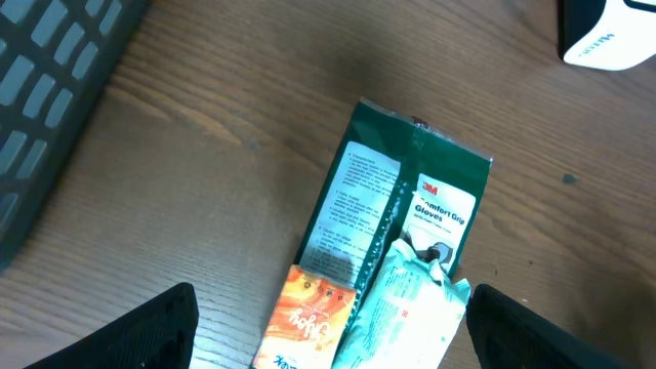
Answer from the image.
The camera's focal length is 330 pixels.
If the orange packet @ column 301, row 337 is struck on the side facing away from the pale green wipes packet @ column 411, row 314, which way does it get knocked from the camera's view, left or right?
Right
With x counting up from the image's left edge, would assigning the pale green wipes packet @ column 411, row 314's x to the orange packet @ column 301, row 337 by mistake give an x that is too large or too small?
Too large
